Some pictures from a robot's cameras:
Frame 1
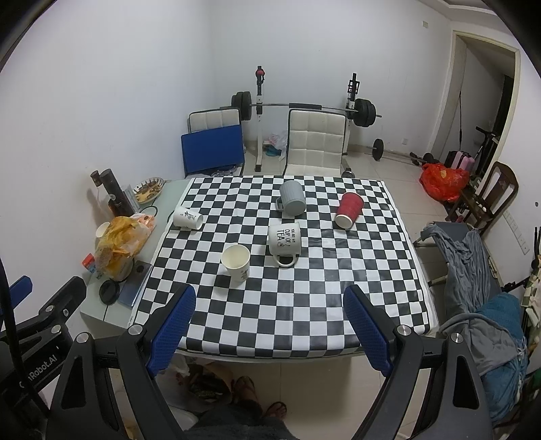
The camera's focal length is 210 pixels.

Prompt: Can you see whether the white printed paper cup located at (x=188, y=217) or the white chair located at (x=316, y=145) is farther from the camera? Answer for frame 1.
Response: the white chair

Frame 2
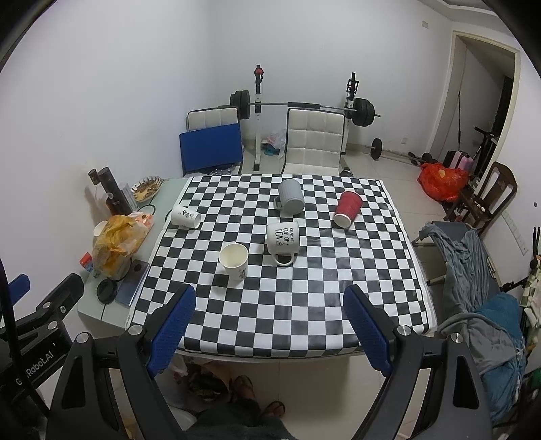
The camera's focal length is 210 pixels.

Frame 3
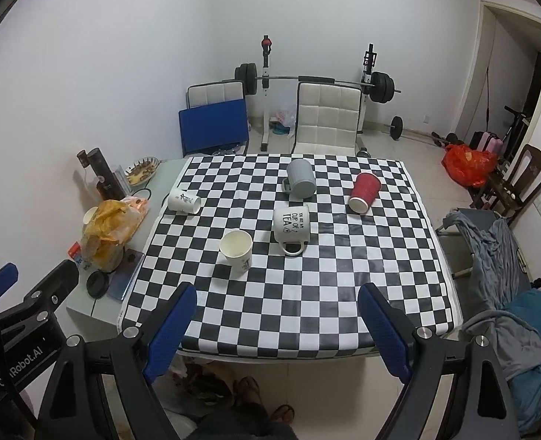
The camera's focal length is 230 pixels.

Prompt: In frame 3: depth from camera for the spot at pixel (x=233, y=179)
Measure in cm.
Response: 80.1 centimeters

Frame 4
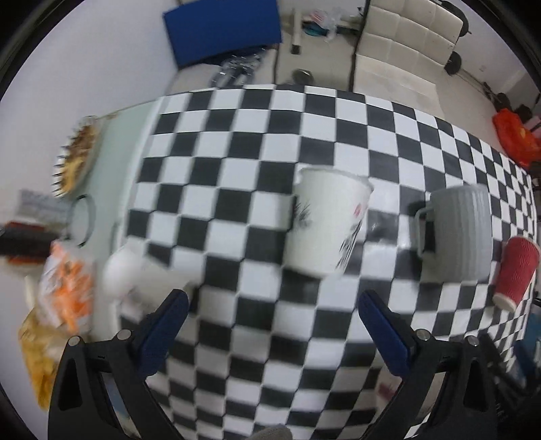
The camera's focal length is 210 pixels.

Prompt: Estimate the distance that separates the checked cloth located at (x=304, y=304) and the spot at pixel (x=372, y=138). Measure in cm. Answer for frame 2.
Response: 275.0 centimeters

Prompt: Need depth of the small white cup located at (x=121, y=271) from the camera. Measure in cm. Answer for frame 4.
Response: 18.0 centimeters

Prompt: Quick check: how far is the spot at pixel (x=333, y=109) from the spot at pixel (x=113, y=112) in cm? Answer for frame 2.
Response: 223.7 centimeters

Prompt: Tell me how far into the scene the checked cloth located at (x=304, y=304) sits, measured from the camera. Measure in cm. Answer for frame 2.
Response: 53.0 centimeters

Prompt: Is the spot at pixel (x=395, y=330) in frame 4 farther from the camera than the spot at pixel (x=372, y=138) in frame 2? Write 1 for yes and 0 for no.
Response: 0

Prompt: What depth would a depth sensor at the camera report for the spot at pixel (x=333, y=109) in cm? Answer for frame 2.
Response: 208.0 centimeters

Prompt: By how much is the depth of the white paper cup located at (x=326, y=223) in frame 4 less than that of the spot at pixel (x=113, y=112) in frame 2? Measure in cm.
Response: 44.7 centimeters

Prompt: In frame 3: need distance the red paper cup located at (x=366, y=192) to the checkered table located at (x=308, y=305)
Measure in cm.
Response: 37.4 centimeters

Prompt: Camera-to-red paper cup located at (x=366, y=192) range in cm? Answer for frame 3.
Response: 64.6 centimeters

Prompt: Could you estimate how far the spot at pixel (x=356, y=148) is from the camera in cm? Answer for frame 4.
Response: 24.5 centimeters

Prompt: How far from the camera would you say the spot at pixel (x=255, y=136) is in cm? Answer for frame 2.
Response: 250.7 centimeters

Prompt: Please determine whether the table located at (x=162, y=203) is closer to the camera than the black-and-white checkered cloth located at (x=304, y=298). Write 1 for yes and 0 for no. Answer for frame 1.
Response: 0

